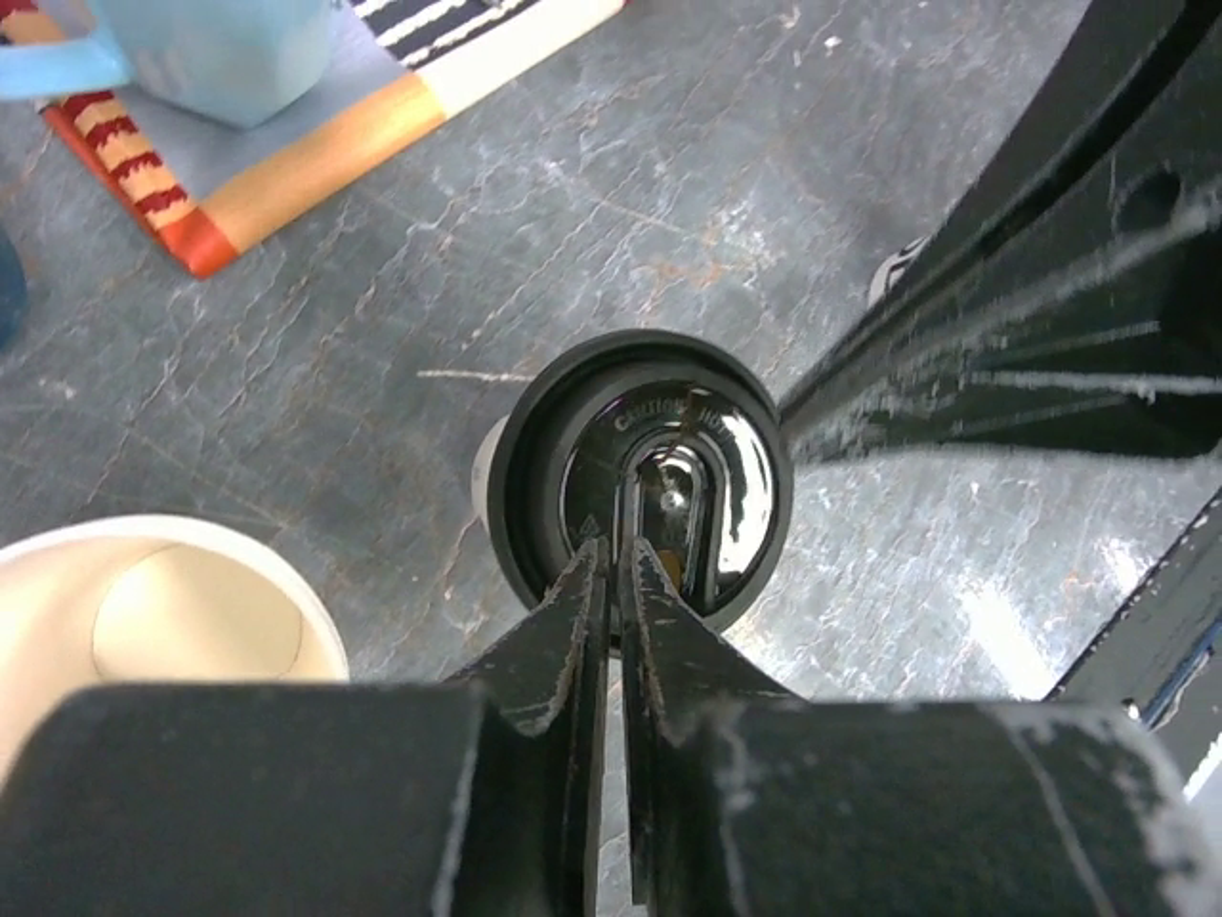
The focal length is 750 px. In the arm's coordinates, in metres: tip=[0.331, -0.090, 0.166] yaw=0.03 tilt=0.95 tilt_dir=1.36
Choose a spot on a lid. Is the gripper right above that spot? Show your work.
Lid: pixel (640, 469)
Spot straight below the gripper: (490, 520)
Gap right in the picture ≈ 0.020 m
Gap up in the picture ≈ 0.017 m
Picture right, in the arm's axes = (cos(yaw), sin(yaw)) = (cos(0.03), sin(0.03)) = (1.000, 0.030)
Picture up, in the arm's axes = (-sin(yaw), cos(yaw)) = (-0.030, 1.000)
Move = gap right * picture right + gap up * picture up = 0.020 * (1.000, 0.030) + 0.017 * (-0.030, 1.000) = (0.019, 0.018) m
Target = tip + move = (0.331, -0.090) + (0.019, 0.018) = (0.350, -0.072) m
Length of the move = sqrt(0.019^2 + 0.018^2) = 0.026 m
Lined up (within 0.02 m)? 0.026 >= 0.02, so no
